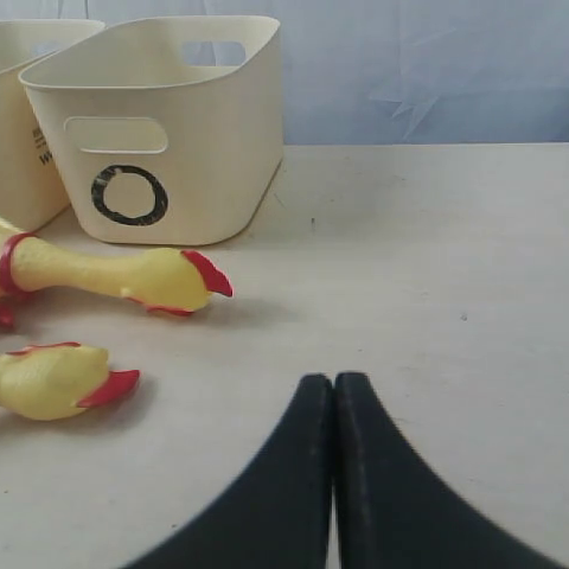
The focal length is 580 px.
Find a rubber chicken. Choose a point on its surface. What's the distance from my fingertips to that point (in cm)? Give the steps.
Where the fingertips would meet: at (331, 415), depth ≈ 12.0 cm
Rubber chicken: at (55, 382), depth ≈ 34.2 cm
Forward = object depth - fingertip depth = 34.2 - 12.0 = 22.2 cm
Right of the fingertips ≈ -16.2 cm
Down from the fingertips ≈ 3.9 cm
Straight-line distance = √(forward² + right² + down²) = √(22.2² + (-16.2)² + 3.9²) = 27.8 cm
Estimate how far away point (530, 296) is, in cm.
43.1
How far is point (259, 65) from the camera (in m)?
0.497
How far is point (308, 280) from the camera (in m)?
0.460
